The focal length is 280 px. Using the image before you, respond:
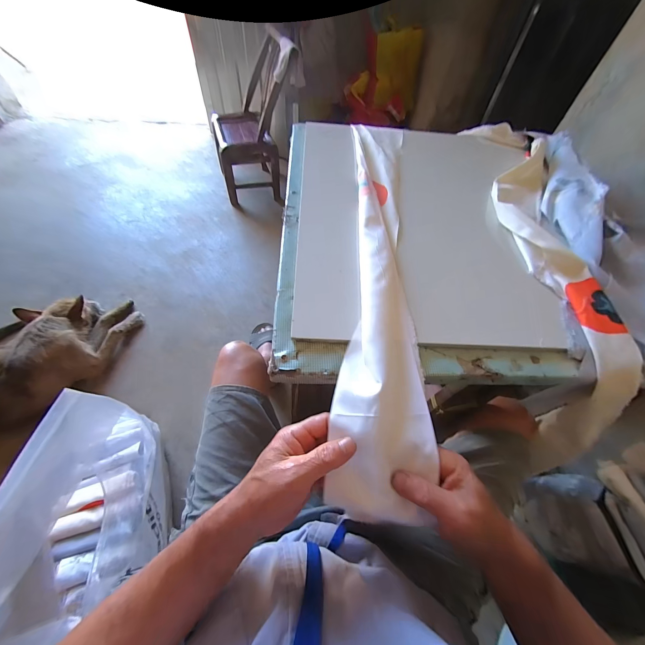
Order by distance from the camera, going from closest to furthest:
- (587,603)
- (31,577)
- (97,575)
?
1. (31,577)
2. (97,575)
3. (587,603)

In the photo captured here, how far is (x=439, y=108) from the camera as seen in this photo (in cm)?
166.7

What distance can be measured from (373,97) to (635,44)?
1.348 metres

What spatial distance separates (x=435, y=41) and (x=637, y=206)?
4.751 feet

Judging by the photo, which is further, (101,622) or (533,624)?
(533,624)

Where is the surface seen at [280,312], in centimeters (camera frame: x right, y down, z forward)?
(-5.6, -1.3, 37.5)

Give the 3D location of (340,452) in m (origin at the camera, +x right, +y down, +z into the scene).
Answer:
(0.017, 0.120, 0.263)

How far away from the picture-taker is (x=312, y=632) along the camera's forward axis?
9.34 inches

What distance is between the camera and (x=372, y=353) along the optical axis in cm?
32.1

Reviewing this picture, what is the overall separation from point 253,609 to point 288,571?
0.040 meters

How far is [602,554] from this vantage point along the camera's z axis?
0.517 m

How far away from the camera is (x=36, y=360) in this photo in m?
0.781

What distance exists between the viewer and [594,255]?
0.429m

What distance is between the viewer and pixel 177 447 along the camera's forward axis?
2.882ft

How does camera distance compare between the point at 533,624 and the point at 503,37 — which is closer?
the point at 533,624

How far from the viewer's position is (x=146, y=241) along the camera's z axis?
131.9cm

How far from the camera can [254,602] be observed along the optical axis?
0.871 feet

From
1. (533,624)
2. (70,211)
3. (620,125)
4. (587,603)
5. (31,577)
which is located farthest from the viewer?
(70,211)

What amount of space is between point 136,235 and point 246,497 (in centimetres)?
146.2

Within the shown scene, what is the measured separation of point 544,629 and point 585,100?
3.841 ft

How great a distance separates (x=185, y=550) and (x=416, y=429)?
238mm

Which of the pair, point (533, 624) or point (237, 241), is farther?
point (237, 241)

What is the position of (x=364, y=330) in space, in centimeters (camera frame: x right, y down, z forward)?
(5.1, 1.0, 34.0)
